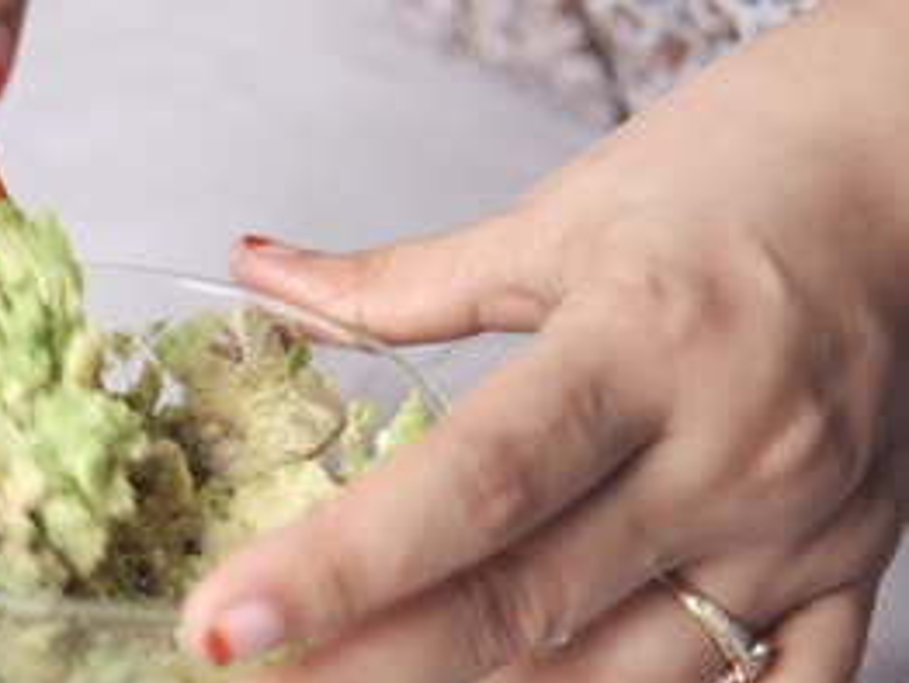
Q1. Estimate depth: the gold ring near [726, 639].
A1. The camera is 55.5 cm from the gold ring near [726, 639].

